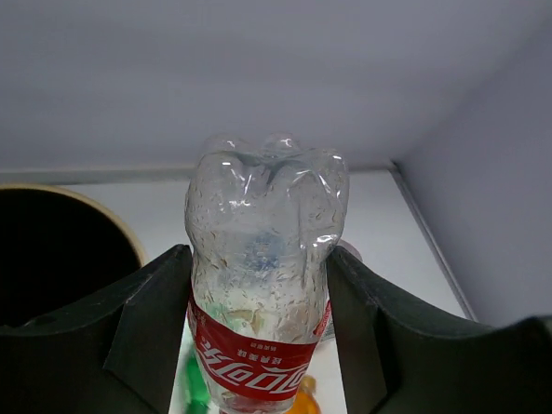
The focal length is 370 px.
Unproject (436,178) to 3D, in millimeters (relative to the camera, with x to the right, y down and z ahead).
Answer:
(408, -73, 928)

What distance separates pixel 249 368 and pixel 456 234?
87.4 cm

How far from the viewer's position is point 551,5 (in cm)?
65.2

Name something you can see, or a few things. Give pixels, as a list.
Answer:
- clear red-label bottle (262,226)

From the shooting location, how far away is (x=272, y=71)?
59.5cm

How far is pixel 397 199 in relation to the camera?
0.934 meters

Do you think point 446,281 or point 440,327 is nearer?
point 440,327

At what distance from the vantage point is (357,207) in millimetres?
863

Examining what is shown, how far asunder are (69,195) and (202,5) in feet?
0.967

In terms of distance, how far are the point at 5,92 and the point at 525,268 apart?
965mm

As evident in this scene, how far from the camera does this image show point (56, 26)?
0.433m

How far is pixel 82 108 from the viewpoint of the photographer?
543mm

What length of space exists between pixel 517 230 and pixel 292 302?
0.802 m

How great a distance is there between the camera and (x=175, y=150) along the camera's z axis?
0.689 metres

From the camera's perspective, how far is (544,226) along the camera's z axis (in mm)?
717

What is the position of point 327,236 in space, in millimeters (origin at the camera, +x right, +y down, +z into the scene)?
(19, 11, 138)

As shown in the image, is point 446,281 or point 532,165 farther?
point 446,281

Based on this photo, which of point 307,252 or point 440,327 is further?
point 307,252
